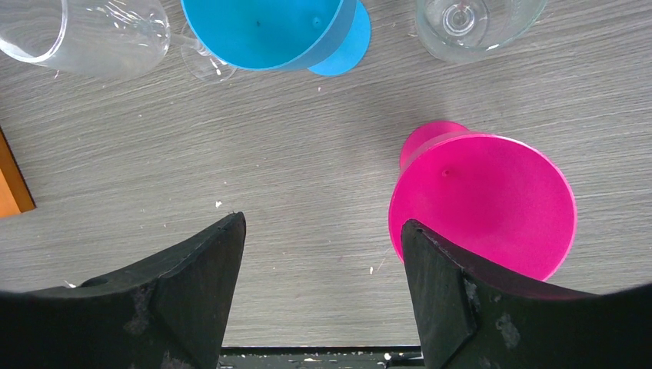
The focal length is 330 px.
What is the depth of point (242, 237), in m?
0.148
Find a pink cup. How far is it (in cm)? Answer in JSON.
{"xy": [484, 199], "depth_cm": 16.4}
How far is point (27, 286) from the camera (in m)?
0.484
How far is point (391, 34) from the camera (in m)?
0.293
